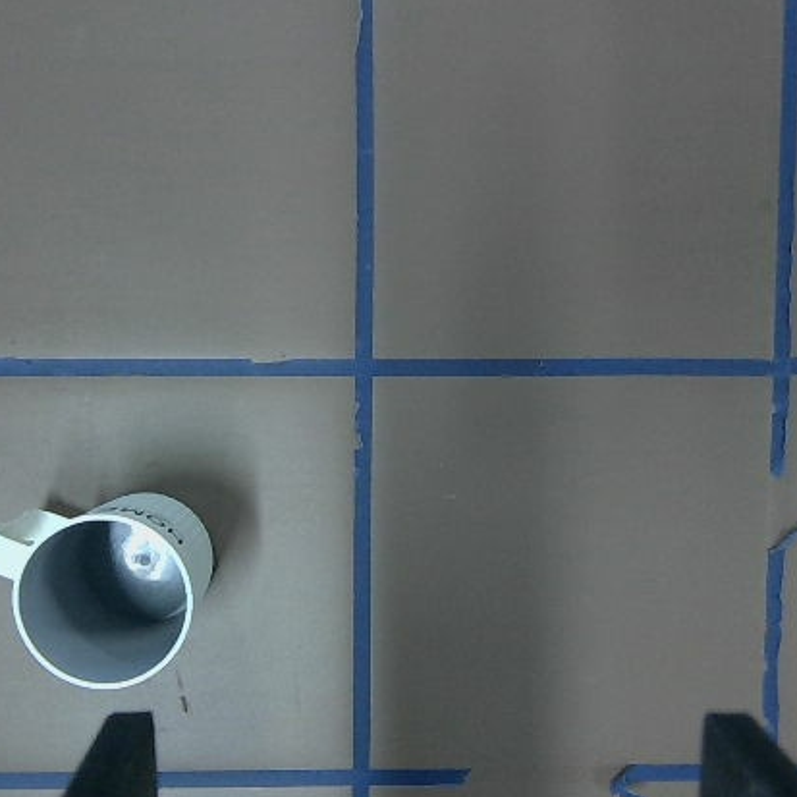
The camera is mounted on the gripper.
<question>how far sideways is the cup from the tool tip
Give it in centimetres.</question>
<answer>left by 15.3</answer>
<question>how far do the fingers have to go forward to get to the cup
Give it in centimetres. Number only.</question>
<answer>34.8</answer>
